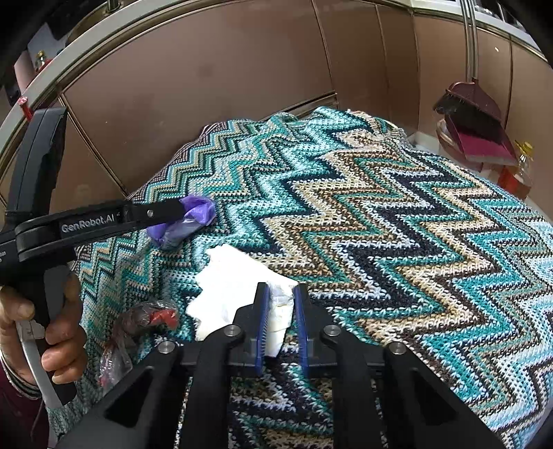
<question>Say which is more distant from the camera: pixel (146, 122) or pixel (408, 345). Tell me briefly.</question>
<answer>pixel (146, 122)</answer>
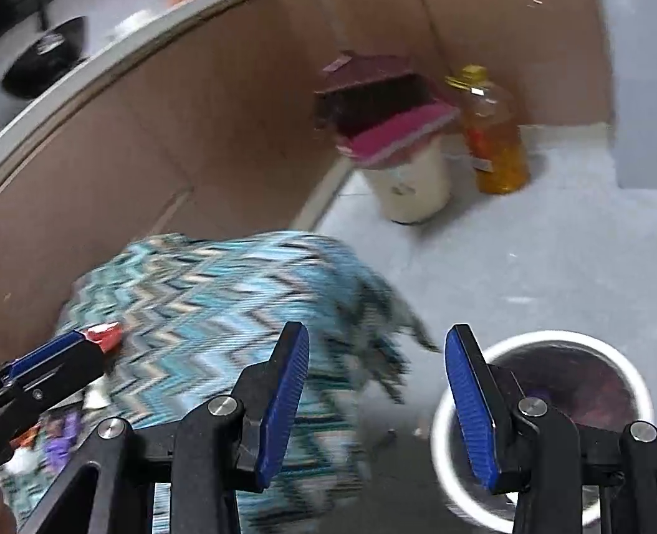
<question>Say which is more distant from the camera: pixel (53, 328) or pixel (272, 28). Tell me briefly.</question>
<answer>pixel (272, 28)</answer>
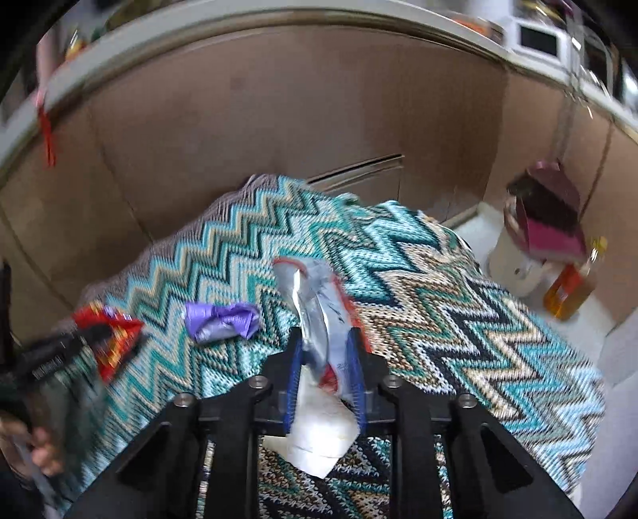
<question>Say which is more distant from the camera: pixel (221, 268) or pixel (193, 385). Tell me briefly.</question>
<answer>pixel (221, 268)</answer>
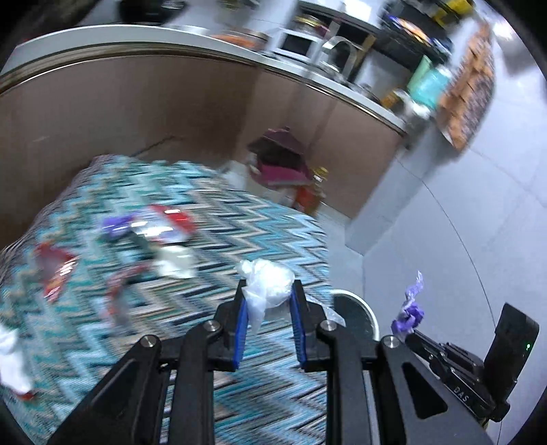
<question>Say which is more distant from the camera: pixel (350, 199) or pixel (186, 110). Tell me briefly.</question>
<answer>pixel (350, 199)</answer>
